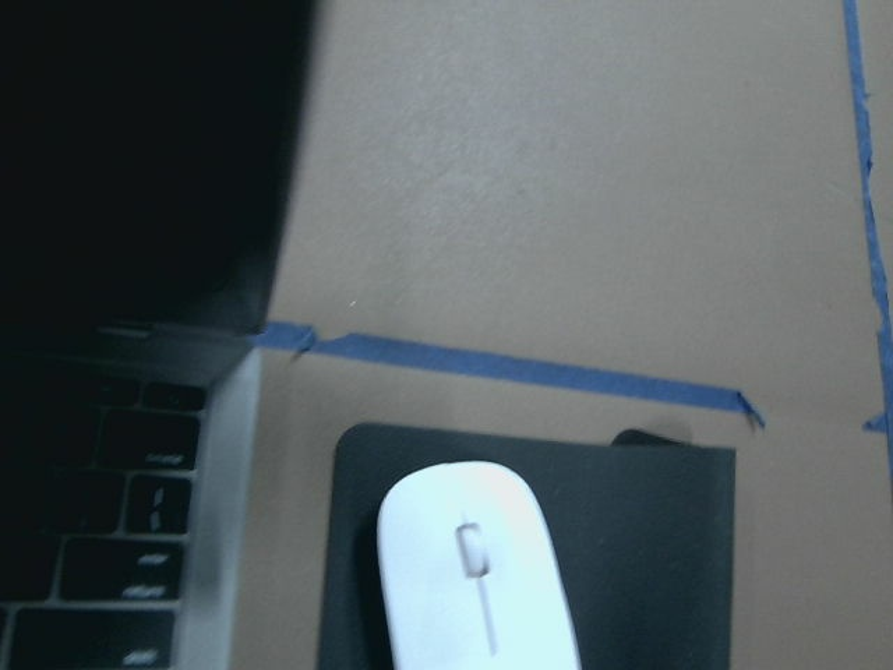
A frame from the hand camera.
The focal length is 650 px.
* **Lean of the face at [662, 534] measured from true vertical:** 73°
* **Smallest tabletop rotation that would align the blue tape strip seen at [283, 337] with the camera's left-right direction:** 5°
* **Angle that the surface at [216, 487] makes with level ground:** 8°
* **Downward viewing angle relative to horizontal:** 67°
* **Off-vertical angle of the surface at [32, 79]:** 4°
